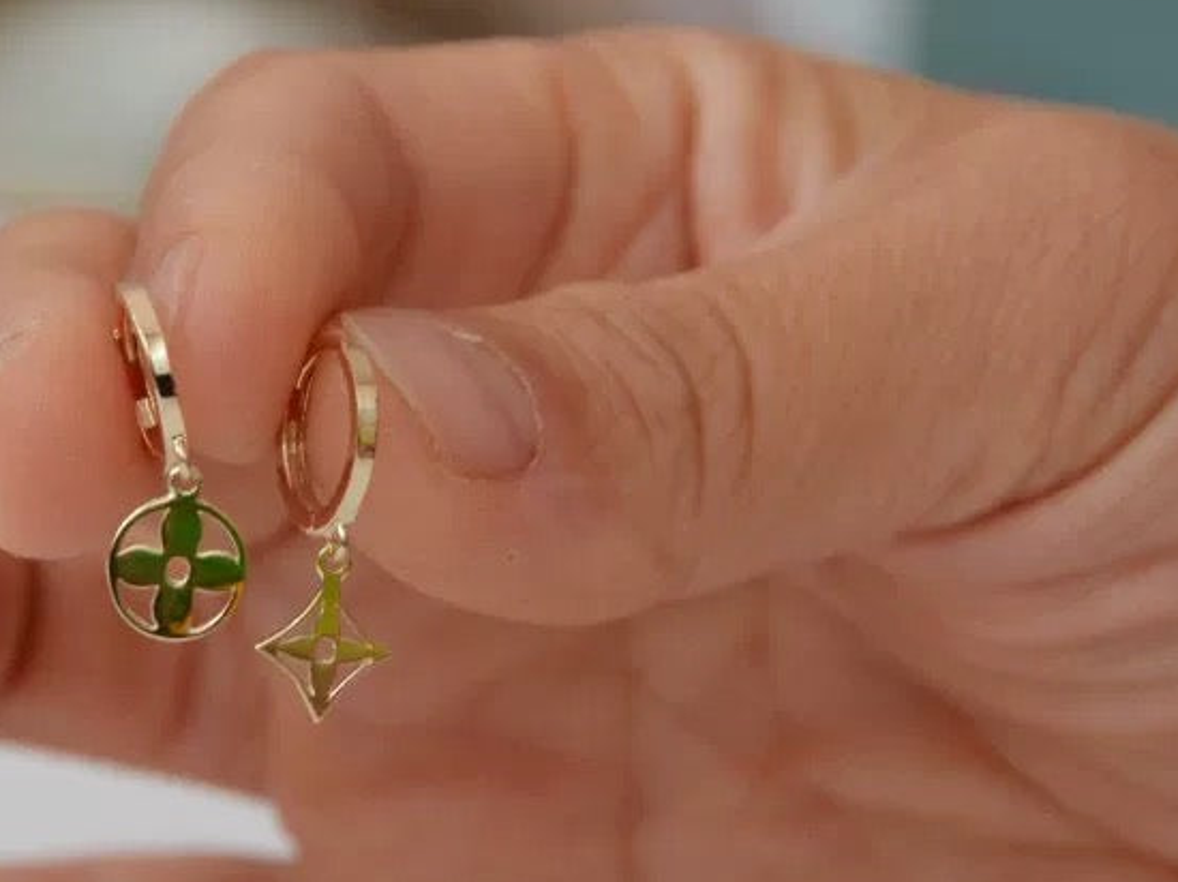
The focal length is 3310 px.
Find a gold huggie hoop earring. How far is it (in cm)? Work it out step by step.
Location: (326, 619)
Opposite edges: (318, 718), (335, 324)
Span in the image = sqrt((335 - 318)**2 + (718 - 324)**2) = 394 px
True span ~ 2.5 cm
Distance = focal length * true span / span in the image = 3310 * 2.5 / 394 = 21.0 cm
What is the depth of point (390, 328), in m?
0.20
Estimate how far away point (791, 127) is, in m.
0.25
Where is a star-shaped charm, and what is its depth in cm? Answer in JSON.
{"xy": [322, 649], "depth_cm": 21.0}
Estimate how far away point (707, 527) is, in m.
0.21
